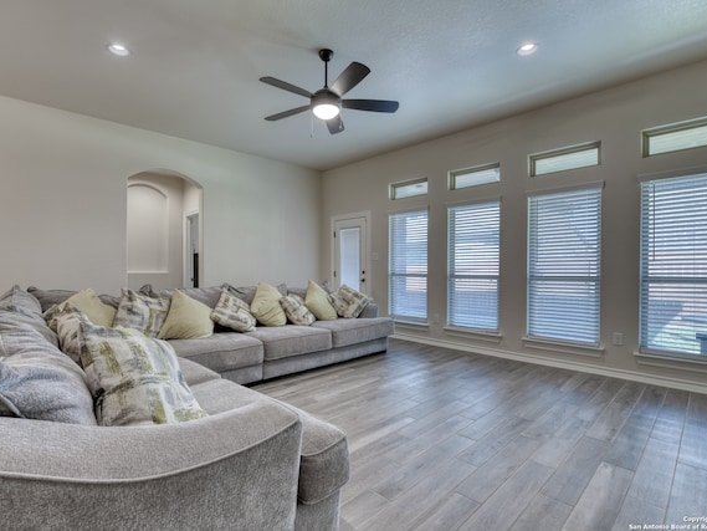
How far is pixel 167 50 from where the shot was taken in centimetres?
302

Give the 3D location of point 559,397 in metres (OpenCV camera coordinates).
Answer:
(1.79, 1.15, 3.17)

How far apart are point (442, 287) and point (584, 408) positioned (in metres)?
2.46

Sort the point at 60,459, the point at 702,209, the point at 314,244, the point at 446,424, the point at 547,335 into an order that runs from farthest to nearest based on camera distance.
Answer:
the point at 314,244 → the point at 547,335 → the point at 702,209 → the point at 446,424 → the point at 60,459

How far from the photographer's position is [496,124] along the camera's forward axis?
4.68m

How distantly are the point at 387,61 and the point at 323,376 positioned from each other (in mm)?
3092

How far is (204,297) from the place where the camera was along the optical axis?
3647 millimetres

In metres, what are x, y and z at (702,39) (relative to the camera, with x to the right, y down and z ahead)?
(2.87, -1.87, 3.05)

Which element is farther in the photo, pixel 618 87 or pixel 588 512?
pixel 618 87

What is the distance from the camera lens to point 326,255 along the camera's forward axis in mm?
6951

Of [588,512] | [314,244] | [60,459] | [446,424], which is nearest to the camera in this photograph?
[60,459]

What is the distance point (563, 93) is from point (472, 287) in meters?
2.46

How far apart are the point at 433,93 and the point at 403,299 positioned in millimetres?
3032

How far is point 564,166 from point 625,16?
1706 mm

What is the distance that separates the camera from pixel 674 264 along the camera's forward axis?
3.53 metres

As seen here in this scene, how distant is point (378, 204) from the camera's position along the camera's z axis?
6068 millimetres

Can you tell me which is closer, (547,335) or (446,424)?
(446,424)

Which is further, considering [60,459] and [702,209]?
[702,209]

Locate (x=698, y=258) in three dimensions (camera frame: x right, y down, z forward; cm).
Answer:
(318, -7, 341)

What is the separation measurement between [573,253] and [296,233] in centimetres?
437

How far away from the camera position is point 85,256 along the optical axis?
14.0ft

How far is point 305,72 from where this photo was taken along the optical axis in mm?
3425

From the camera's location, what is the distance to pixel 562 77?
362 cm
